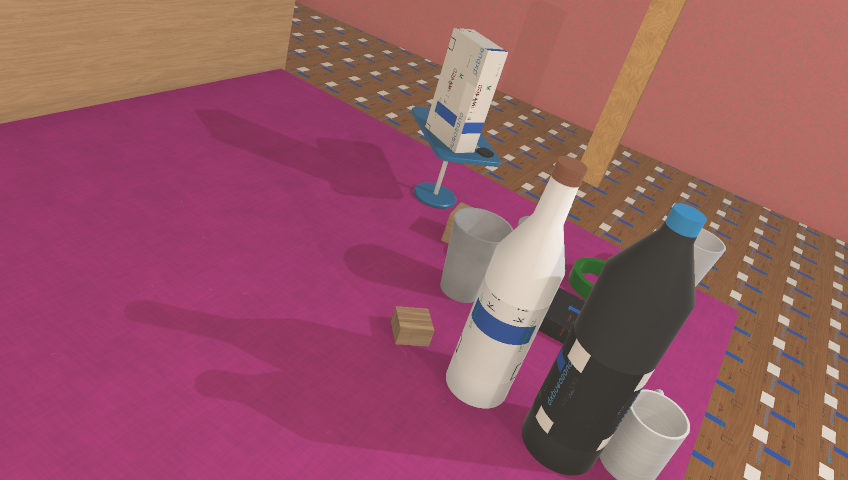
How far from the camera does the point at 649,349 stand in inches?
23.44

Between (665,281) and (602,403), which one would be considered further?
(602,403)

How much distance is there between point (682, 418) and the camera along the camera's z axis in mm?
700

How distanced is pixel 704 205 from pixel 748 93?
596mm

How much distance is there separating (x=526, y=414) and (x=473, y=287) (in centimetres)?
19.5

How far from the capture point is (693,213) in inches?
22.29

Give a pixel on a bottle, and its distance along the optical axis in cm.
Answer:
(515, 295), 65.5 cm

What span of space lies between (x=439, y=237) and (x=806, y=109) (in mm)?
2810

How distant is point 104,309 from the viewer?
713mm

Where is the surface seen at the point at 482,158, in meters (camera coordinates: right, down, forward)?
(0.091, -0.126, 1.005)

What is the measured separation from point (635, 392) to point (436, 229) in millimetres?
476

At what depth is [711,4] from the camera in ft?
10.173

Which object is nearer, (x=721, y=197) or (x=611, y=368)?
(x=611, y=368)

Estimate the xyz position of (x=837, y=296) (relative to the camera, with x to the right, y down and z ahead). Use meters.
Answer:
(1.729, 0.236, 2.710)

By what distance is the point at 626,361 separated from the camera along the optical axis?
60.4 cm

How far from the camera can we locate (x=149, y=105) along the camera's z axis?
112.5 centimetres

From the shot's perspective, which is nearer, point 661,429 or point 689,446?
point 661,429

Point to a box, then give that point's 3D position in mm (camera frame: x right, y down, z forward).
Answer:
(465,89), at (61, -222, 955)

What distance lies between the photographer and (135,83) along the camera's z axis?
3.684 ft
